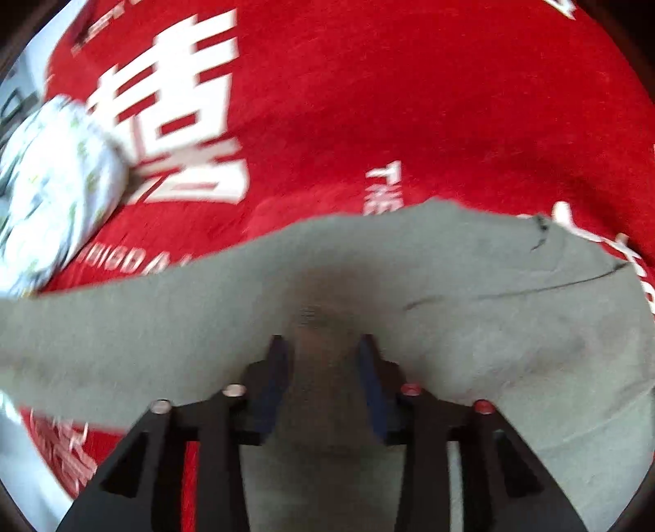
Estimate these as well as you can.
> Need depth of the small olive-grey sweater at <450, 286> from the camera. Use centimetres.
I'd say 16.7 cm.
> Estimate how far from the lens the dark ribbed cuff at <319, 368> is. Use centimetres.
Estimated at 14.1 cm.
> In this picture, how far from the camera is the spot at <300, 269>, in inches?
The camera is 7.3 in from the spot at <300, 269>.
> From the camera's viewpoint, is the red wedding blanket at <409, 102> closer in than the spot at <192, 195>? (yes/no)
yes
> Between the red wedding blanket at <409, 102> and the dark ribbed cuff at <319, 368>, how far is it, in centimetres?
Approximately 24.7 cm.
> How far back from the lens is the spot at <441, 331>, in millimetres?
147 mm or so.
